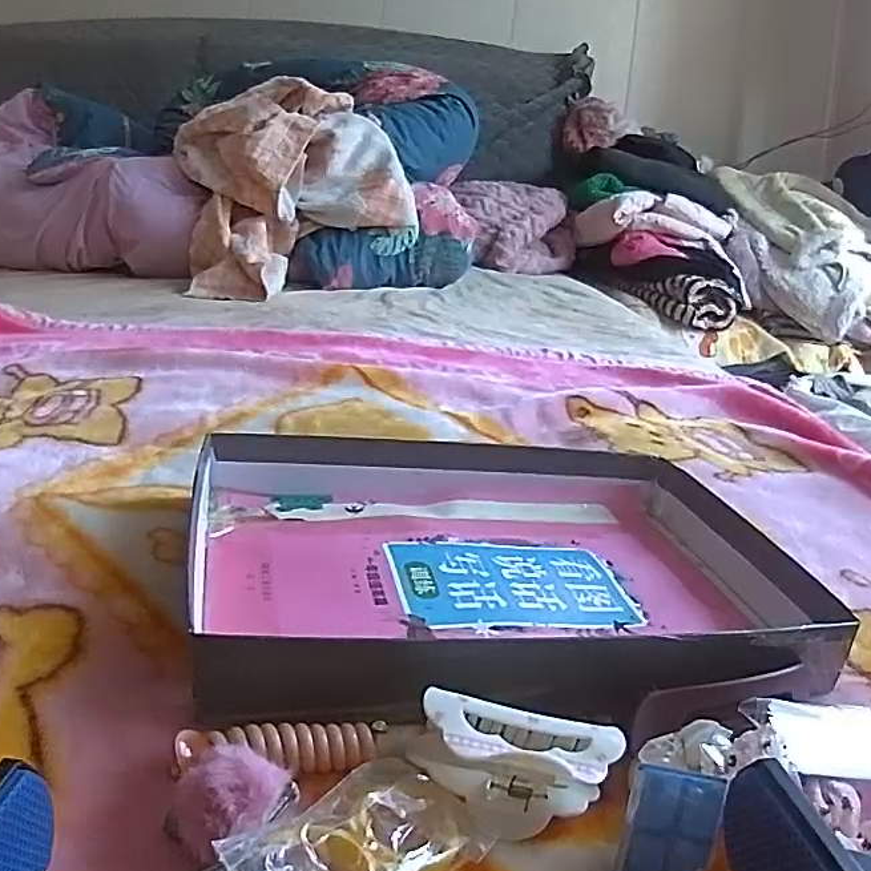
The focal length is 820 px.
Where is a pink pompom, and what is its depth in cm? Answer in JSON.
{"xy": [233, 789], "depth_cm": 23.0}
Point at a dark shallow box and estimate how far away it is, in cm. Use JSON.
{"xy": [291, 507], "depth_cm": 48.1}
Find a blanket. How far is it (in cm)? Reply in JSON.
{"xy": [285, 158], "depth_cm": 122.8}
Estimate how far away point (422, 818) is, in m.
0.255
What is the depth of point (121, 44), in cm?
182.7
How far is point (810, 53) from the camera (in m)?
2.106
